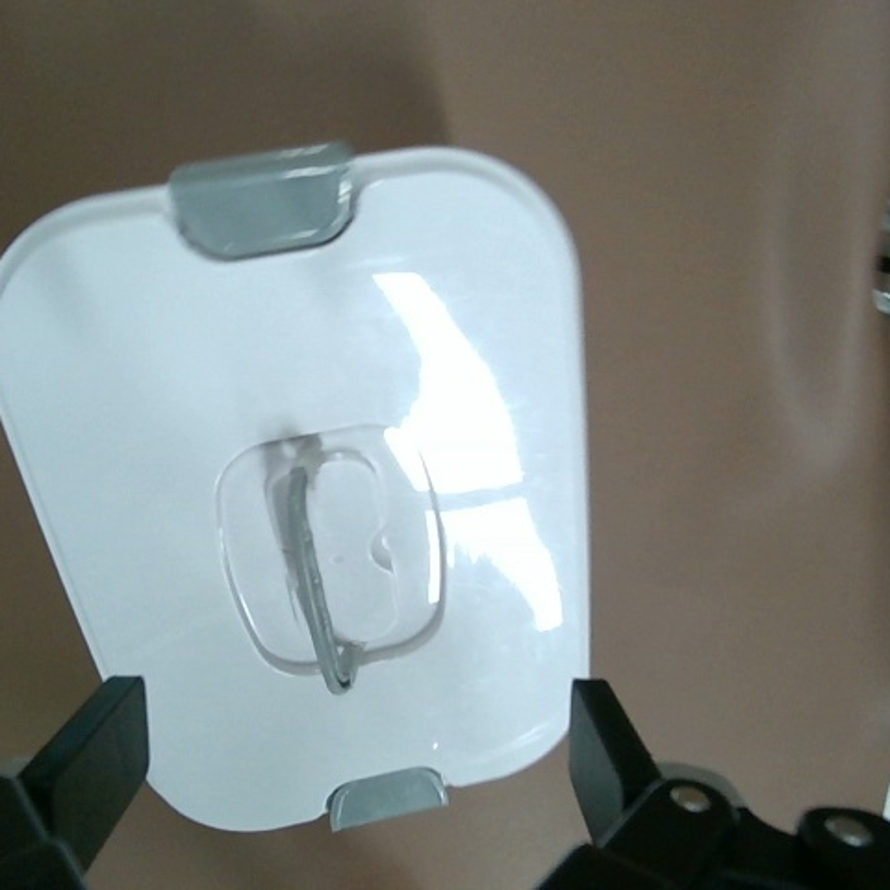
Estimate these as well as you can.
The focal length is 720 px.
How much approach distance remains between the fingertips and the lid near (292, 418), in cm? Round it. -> About 12 cm along the axis.
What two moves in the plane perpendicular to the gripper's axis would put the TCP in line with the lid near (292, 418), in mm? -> You'd move 34 mm to the left and 66 mm up.
